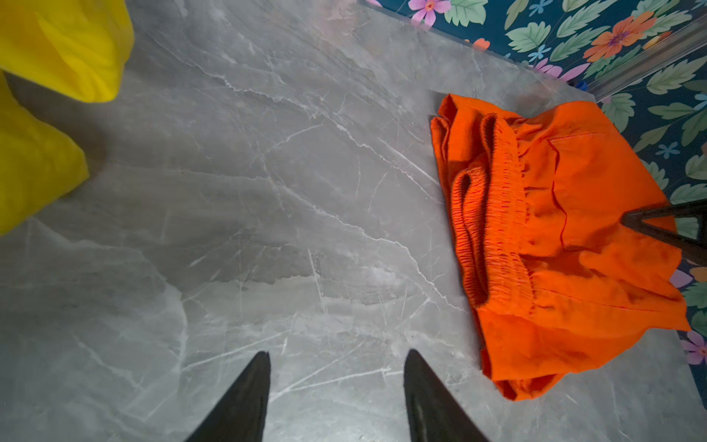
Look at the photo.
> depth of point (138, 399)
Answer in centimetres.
Its depth is about 14.8 centimetres.
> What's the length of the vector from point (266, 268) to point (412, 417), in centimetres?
Just about 14.0 centimetres.
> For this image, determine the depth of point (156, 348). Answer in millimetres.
157 millimetres, roughly.
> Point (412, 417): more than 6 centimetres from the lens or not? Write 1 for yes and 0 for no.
1
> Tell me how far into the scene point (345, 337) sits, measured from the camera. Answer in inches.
About 8.0 inches.
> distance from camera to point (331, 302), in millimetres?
Looks like 206 millimetres.
